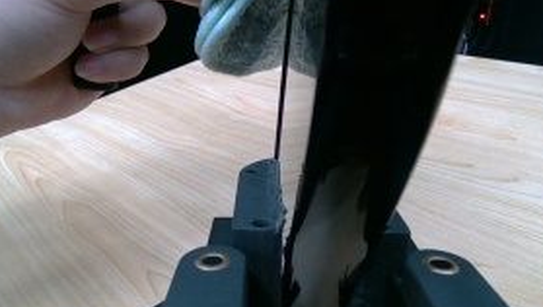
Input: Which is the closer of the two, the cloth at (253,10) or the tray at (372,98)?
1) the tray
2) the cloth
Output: 1
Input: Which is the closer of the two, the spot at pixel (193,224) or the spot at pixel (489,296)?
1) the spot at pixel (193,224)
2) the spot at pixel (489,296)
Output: 2
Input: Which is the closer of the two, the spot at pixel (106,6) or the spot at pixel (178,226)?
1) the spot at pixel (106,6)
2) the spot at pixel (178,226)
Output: 1
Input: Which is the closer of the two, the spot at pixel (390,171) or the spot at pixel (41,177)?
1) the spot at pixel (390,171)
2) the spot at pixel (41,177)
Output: 1
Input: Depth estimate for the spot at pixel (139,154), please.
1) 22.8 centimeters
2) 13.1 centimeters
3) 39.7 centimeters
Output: 3
